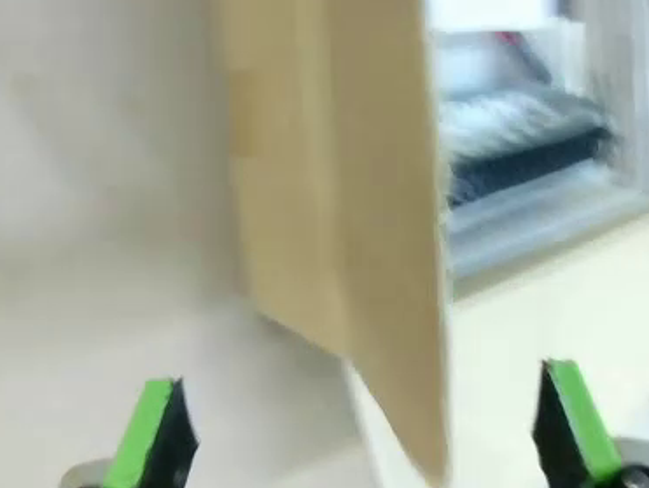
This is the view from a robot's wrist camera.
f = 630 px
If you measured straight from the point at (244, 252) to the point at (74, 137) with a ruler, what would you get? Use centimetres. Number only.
12.0
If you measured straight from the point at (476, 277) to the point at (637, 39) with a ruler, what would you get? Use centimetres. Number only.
27.3
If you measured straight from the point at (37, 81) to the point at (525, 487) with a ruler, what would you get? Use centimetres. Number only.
36.3
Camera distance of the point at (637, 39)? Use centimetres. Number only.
47.0
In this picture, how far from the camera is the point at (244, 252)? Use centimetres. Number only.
37.2
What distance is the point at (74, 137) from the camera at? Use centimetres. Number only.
31.0
